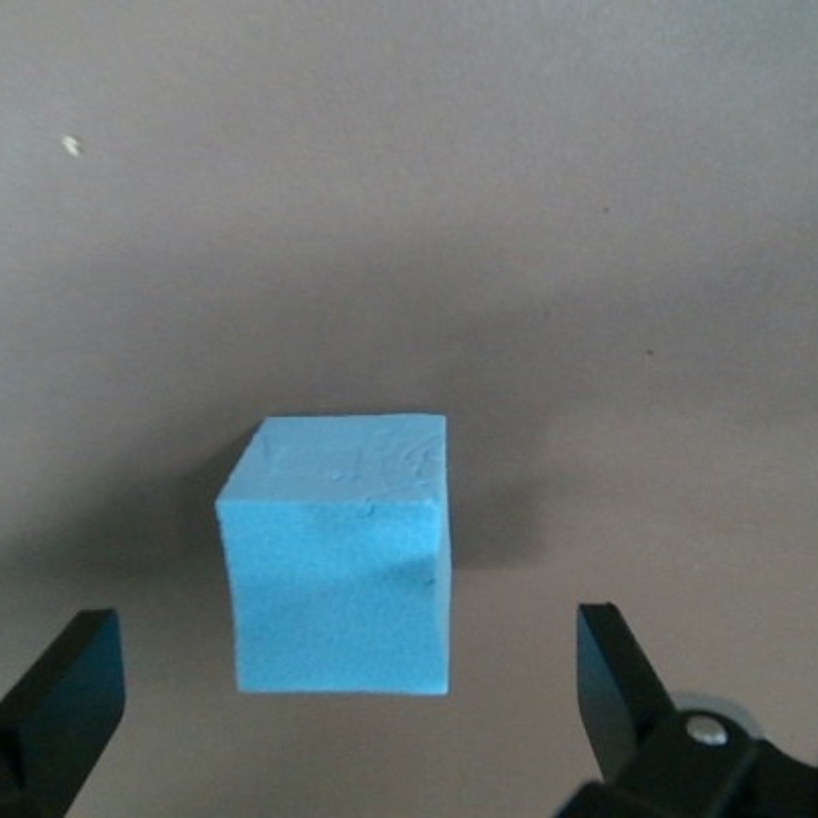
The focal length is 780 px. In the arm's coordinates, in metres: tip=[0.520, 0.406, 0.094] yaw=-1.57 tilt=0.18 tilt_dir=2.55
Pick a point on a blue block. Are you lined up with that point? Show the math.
Blue block: at (343, 558)
Where the gripper would land: (366, 561)
Offset right in the picture ≈ -0.006 m
Offset up in the picture ≈ 0.000 m
Picture right, in the arm's axes = (cos(yaw), sin(yaw)) = (cos(-1.57), sin(-1.57)) = (0.001, -1.000)
Picture up, in the arm's axes = (-sin(yaw), cos(yaw)) = (1.000, 0.001)
Move = offset right × picture right + offset up × picture up = -0.006 × (0.001, -1.000) + 0.000 × (1.000, 0.001) = (0.000, 0.006) m
New position = tip + move = (0.520, 0.406) + (0.000, 0.006) = (0.520, 0.412) m
Length of the move = √(0.000² + 0.006²) = 0.006 m
Lined up (within 0.02 m)? 0.006 < 0.02, so yes
